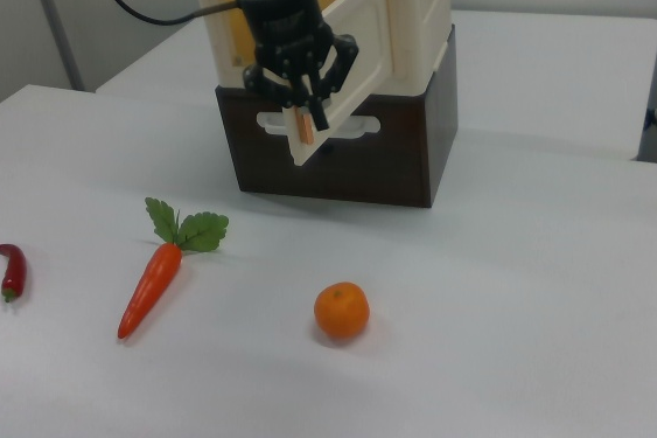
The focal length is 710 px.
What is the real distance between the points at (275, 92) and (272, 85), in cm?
1.1
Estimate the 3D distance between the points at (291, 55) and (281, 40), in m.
0.040
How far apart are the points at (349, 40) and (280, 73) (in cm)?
8.0
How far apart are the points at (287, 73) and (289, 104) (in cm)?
4.1
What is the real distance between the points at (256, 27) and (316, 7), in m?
0.063
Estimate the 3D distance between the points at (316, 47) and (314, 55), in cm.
1.0
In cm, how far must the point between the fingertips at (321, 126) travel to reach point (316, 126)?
1.5
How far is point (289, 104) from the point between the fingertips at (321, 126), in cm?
5.6
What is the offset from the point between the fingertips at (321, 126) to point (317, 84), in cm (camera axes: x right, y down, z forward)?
-0.3, -4.2, -5.1
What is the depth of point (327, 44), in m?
0.726
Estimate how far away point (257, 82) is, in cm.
73.6
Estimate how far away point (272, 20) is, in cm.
67.4
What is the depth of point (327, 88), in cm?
76.0
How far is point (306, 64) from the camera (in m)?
0.735
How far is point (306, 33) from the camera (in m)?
0.689
